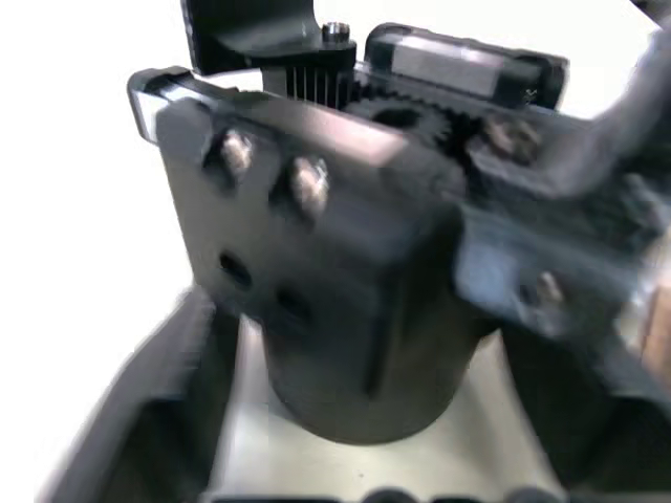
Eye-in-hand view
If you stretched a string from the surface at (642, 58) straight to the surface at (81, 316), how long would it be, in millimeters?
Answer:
About 129 mm
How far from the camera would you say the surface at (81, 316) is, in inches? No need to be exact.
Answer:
About 4 in
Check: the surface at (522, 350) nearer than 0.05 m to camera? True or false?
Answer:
False
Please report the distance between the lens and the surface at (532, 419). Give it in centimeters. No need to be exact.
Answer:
About 8 cm
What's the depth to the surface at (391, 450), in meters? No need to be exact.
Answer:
About 0.09 m
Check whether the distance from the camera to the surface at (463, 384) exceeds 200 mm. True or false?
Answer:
False
